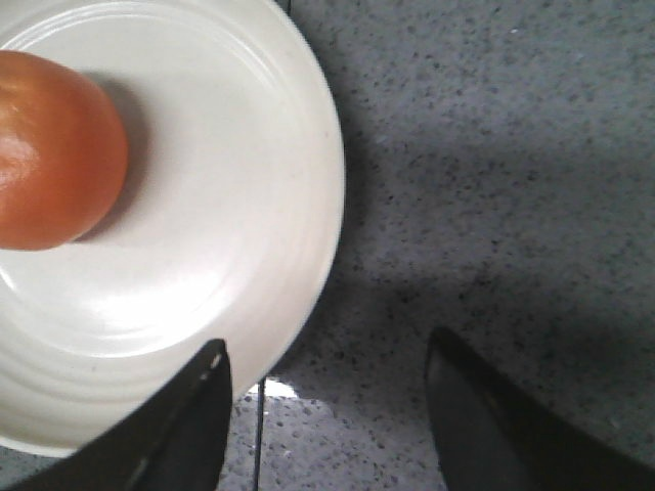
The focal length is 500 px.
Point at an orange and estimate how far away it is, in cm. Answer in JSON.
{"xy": [62, 133], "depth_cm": 16.9}
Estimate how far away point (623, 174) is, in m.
0.201
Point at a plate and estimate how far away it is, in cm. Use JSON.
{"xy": [215, 246], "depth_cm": 21.0}
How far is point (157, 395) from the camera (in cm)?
8.8
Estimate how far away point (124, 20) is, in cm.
22.1
